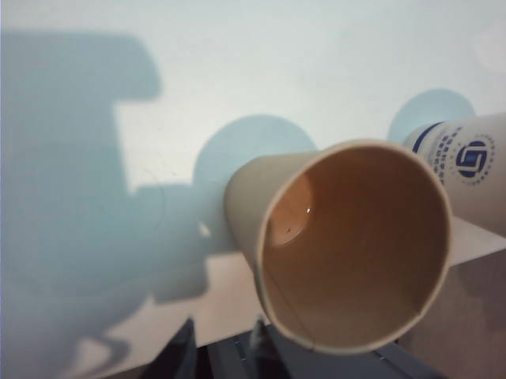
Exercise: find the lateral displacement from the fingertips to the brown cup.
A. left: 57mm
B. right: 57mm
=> B
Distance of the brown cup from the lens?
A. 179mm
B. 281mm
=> A
